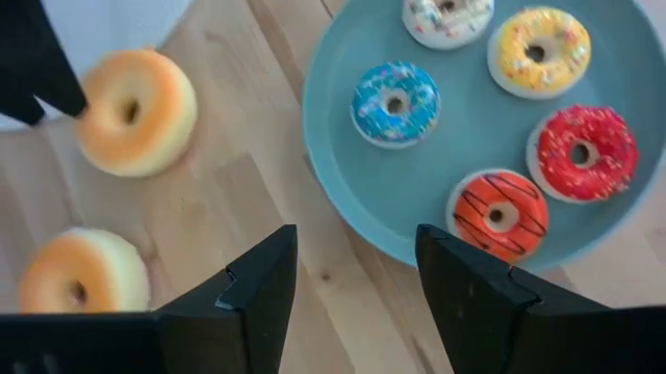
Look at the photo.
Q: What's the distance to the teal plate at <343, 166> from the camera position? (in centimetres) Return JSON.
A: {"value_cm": 20.4}
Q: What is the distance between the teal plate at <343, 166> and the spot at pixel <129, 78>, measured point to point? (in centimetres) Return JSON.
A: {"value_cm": 14.4}
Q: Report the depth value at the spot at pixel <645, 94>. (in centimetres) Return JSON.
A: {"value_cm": 16.9}
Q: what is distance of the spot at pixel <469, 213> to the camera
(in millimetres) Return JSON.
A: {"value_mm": 175}
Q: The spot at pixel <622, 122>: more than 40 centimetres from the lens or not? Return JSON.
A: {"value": false}
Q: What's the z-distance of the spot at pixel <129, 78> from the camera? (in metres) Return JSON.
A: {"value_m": 0.209}
